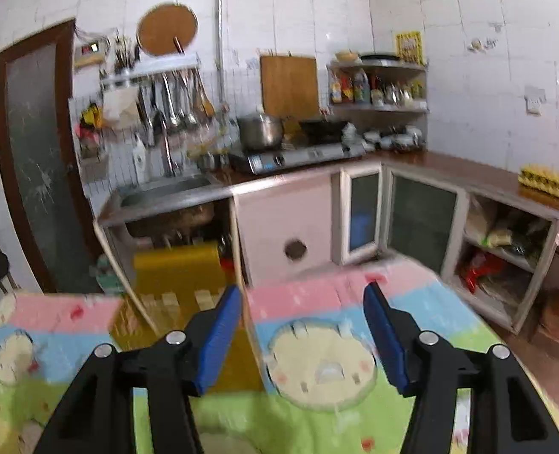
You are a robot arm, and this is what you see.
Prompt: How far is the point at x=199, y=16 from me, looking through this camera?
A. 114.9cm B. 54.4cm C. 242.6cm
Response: A. 114.9cm

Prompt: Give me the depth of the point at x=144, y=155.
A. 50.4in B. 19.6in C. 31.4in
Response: A. 50.4in

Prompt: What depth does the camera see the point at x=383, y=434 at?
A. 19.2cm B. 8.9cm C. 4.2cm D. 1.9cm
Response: A. 19.2cm

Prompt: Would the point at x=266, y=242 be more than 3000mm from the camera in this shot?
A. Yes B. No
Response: B. No

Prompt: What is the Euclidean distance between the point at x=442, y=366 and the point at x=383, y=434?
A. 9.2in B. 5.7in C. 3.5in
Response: A. 9.2in

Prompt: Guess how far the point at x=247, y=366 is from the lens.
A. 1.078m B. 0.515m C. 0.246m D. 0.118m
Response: C. 0.246m

